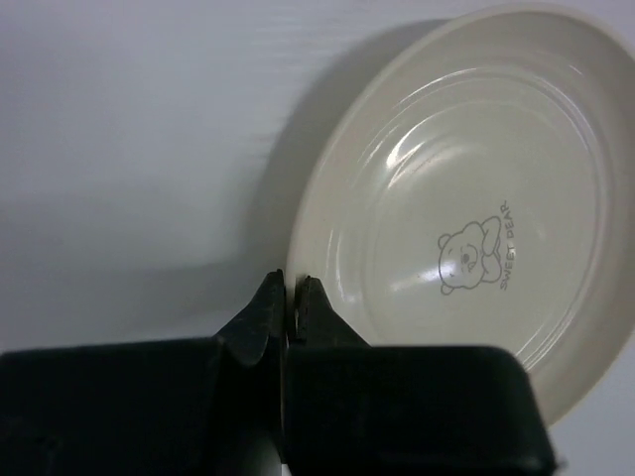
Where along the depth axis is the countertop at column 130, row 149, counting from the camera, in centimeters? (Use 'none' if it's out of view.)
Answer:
12.3 centimetres
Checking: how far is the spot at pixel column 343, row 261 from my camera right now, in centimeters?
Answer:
15.3 centimetres
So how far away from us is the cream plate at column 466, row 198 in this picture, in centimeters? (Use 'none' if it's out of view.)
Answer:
16.4 centimetres
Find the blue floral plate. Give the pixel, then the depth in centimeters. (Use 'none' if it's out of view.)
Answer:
none
